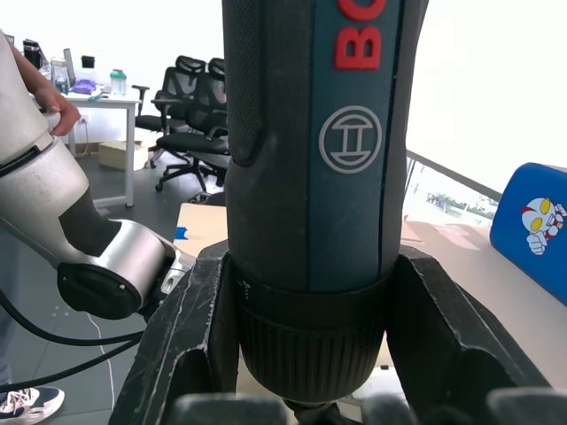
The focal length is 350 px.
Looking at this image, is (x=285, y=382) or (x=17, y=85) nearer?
(x=285, y=382)

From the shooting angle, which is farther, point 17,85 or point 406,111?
point 17,85

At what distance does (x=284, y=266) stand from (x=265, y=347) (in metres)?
0.024

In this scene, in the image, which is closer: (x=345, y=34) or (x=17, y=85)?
(x=345, y=34)

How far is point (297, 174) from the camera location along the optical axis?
0.061 meters

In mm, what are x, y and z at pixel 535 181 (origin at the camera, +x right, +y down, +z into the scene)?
(460, -54, 644)

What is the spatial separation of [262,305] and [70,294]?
0.263 m

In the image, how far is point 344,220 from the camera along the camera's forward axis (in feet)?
0.210

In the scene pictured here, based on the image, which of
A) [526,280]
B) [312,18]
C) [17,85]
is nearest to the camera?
[312,18]

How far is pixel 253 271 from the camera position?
0.234 ft

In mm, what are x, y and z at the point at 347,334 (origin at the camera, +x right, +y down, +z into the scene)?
(13, 26, 75)

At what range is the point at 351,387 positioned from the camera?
8.4cm

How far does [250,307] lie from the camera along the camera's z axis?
76 mm

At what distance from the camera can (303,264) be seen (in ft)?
0.217

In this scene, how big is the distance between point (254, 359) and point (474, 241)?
0.760 m

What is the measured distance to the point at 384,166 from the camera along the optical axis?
0.064 m

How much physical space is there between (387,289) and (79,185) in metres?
0.263

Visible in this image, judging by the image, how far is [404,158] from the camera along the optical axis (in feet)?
0.219

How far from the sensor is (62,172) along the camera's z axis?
0.252 meters

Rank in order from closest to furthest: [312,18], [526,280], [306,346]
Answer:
1. [312,18]
2. [306,346]
3. [526,280]

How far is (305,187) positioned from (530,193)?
2.433 ft

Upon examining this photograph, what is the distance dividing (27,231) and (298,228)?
264mm

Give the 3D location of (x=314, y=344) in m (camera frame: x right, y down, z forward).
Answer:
(0.006, 0.028, 0.074)
